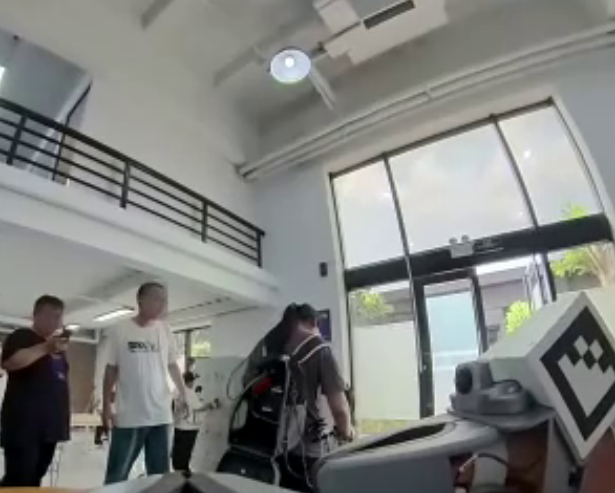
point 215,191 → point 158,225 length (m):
1.8
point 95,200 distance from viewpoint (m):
2.5
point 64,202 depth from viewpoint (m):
2.2
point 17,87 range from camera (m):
3.3
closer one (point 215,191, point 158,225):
point 158,225
